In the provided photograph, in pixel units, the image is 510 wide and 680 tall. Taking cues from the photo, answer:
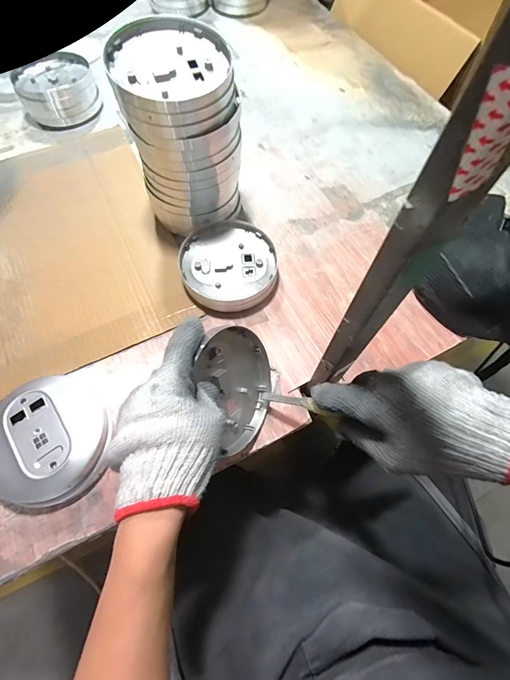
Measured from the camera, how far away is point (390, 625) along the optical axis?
0.351m

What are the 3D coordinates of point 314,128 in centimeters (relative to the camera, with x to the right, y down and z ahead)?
(11.3, -40.0, 63.6)

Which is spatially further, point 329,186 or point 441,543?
point 329,186

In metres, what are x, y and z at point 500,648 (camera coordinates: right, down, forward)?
(0.256, 0.322, 0.349)

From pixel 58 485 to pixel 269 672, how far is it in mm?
283

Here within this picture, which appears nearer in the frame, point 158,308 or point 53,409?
point 53,409

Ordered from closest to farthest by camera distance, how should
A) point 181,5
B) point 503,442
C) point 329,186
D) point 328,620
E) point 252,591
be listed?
1. point 503,442
2. point 328,620
3. point 252,591
4. point 329,186
5. point 181,5

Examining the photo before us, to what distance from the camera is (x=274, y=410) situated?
41.1 centimetres

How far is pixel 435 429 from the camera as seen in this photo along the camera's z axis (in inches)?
9.90

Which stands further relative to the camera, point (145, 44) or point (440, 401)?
point (145, 44)

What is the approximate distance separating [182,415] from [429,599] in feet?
1.209

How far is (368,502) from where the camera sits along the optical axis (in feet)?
1.656

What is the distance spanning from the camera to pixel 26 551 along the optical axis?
13.65 inches

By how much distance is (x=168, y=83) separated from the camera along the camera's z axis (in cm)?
36.9

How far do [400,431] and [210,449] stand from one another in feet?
0.493

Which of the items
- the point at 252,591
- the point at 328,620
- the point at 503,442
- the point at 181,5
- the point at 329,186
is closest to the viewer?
the point at 503,442

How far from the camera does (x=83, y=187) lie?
1.829 feet

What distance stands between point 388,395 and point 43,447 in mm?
350

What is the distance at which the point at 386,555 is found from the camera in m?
0.435

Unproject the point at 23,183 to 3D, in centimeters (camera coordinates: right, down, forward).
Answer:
(-38.2, -25.8, 55.3)

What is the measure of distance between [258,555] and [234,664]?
0.363ft

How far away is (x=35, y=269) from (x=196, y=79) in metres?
0.334

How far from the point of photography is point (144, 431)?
0.830 ft
